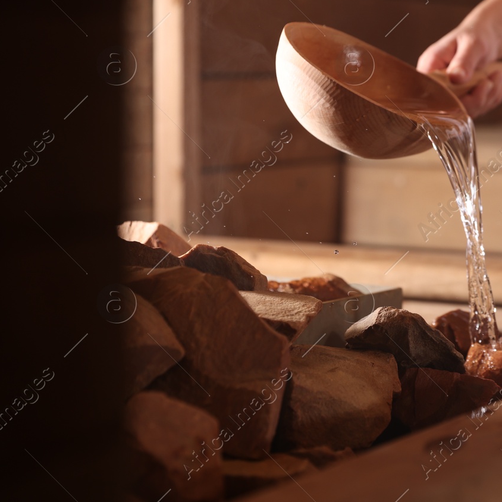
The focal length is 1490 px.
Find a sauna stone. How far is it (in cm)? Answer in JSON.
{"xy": [220, 354], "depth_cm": 125.4}
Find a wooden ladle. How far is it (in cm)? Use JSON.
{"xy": [373, 92], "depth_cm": 161.1}
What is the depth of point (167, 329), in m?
1.240
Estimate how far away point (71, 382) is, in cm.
105.6
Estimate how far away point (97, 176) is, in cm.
105.7
